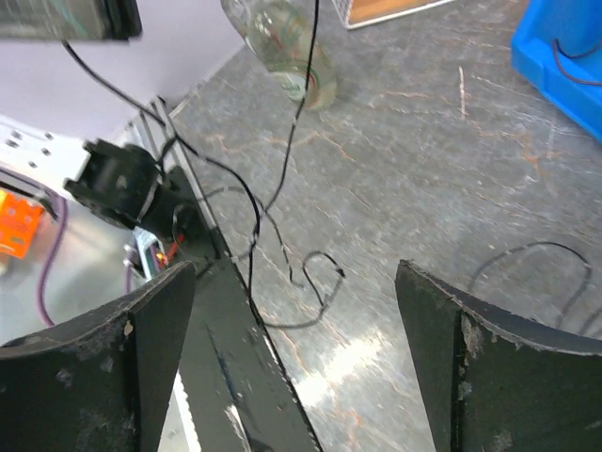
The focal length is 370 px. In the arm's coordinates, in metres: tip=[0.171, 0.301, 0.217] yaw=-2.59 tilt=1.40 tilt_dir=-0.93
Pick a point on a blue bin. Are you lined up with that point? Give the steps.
Blue bin: at (571, 23)
Spot straight below the gripper: (410, 349)
Error right in the picture ≈ 0.182 m
Error up in the picture ≈ 0.232 m
Picture right, in the arm's axes = (cos(yaw), sin(yaw)) = (cos(-2.59), sin(-2.59)) = (-0.852, -0.524)
Picture up, in the arm's axes = (-sin(yaw), cos(yaw)) = (0.524, -0.852)
Move = error right · picture right + error up · picture up = 0.182 · (-0.852, -0.524) + 0.232 · (0.524, -0.852) = (-0.033, -0.293) m
Target = tip + move = (0.171, 0.301) + (-0.033, -0.293) = (0.138, 0.008) m
Distance to move = √((-0.033)² + (-0.293)²) = 0.295 m
Lined up (within 0.02 m)? 0.295 ≥ 0.02, so no
